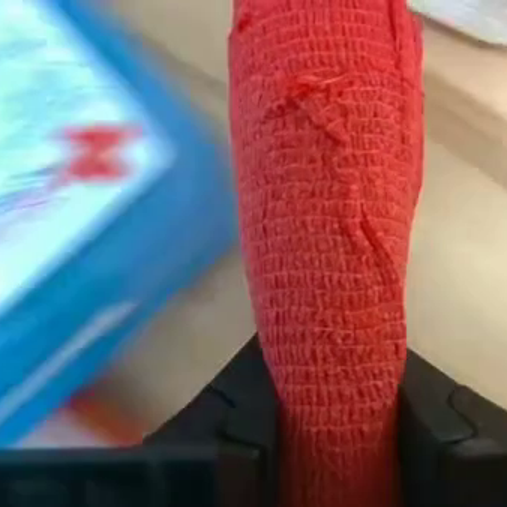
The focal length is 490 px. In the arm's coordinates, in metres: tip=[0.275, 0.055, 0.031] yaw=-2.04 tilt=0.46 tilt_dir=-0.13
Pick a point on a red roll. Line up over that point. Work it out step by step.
Red roll: pixel (324, 225)
Going straight down, the gripper lands at: (332, 353)
Error right in the picture: about 0.002 m
Error up in the picture: about 0.023 m
Picture right, in the arm's axes = (cos(yaw), sin(yaw)) = (cos(-2.04), sin(-2.04)) = (-0.452, -0.892)
Picture up, in the arm's axes = (-sin(yaw), cos(yaw)) = (0.892, -0.452)
Move = error right * picture right + error up * picture up = 0.002 * (-0.452, -0.892) + 0.023 * (0.892, -0.452) = (0.020, -0.012) m
Goal = tip + move = (0.275, 0.055) + (0.020, -0.012) = (0.295, 0.043) m
Distance to move = sqrt(0.020^2 + (-0.012)^2) = 0.023 m
Lined up already (within 0.02 m)? 0.023 >= 0.02, so no
